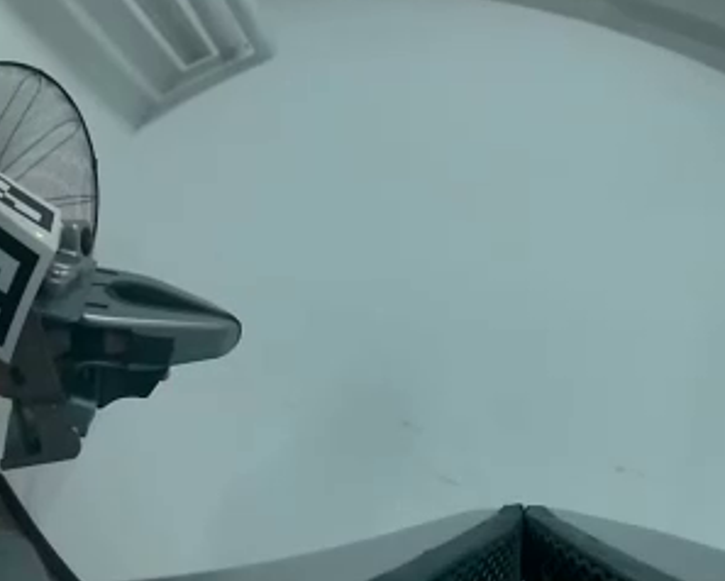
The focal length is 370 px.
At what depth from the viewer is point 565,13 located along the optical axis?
3.547ft

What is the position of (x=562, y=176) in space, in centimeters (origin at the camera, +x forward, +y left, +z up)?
(85.4, -49.4, 31.5)

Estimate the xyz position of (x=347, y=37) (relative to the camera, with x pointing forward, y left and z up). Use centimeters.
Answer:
(134.1, 12.1, 93.6)

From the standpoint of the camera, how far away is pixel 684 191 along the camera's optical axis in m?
0.715

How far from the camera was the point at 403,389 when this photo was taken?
0.825 meters

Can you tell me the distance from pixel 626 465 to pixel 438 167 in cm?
88.9

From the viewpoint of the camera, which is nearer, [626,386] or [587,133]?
[626,386]

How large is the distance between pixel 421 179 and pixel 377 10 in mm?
898

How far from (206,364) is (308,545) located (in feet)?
1.735

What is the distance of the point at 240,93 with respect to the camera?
55.62 inches

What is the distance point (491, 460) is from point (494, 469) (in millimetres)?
22

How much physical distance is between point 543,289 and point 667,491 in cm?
55.7

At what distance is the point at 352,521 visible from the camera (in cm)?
77.2

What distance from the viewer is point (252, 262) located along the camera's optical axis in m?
1.098

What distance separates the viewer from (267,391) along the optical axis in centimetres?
95.0

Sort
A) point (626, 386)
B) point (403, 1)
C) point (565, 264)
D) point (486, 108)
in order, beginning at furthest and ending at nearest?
point (403, 1), point (486, 108), point (565, 264), point (626, 386)

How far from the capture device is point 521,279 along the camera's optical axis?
80.6cm

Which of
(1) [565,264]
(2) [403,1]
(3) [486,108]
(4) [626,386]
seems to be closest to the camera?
(4) [626,386]

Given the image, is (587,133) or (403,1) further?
(403,1)

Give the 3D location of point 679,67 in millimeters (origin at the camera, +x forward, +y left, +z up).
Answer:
(849, -965, 828)

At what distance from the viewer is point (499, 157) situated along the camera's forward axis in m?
0.937

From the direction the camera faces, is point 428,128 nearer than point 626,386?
No

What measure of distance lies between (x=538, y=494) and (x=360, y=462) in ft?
1.316
